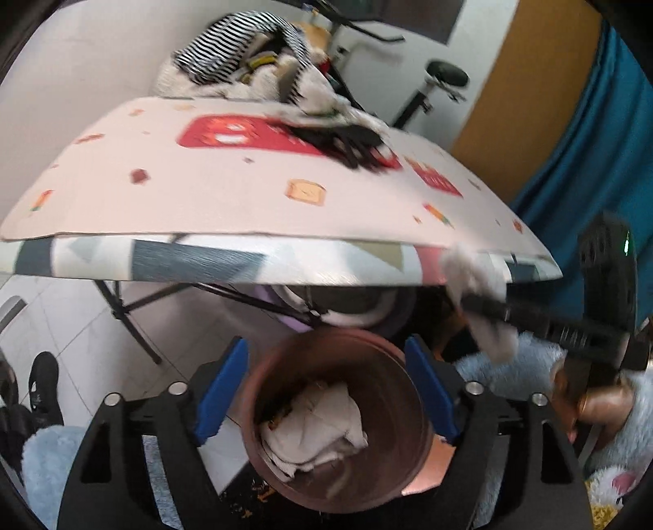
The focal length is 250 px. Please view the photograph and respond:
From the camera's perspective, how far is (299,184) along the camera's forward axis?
0.904 ft

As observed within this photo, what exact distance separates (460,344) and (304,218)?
2.323 ft

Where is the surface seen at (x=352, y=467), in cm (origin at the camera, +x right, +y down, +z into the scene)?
(5.1, 36.1, 35.6)

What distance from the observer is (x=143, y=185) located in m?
0.210

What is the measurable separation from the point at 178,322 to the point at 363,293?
51.3 centimetres

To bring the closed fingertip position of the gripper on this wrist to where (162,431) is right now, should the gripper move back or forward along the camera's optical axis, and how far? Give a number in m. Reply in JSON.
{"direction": "back", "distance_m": 0.080}

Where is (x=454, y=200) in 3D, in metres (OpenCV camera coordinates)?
(0.226, -0.123, 0.384)

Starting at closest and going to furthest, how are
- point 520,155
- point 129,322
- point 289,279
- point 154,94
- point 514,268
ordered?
point 289,279 < point 514,268 < point 129,322 < point 520,155 < point 154,94

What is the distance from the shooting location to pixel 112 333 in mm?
512

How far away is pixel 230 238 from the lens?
0.651 ft

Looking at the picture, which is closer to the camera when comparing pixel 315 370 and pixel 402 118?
pixel 315 370

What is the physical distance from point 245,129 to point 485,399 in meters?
0.453

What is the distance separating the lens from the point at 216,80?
0.667m

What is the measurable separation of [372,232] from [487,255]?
0.186 metres

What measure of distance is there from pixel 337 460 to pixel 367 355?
24.2cm

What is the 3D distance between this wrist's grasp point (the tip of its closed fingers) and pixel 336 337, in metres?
0.230

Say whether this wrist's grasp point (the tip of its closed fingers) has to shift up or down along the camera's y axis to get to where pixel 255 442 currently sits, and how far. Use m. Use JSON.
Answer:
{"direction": "down", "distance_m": 0.161}

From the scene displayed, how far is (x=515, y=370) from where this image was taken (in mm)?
265

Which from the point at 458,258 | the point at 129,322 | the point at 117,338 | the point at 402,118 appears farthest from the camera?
the point at 402,118

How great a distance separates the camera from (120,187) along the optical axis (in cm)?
19.9

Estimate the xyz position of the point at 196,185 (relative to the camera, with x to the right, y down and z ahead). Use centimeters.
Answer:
(-13.5, -9.1, 23.1)

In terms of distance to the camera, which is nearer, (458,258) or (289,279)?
(458,258)

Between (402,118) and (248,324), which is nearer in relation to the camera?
(248,324)

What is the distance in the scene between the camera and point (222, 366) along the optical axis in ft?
0.294

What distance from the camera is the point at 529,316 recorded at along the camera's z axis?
120 mm

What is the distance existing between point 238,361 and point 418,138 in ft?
2.580

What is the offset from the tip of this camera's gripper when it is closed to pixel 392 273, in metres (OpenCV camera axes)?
(0.064, -0.033, 0.101)
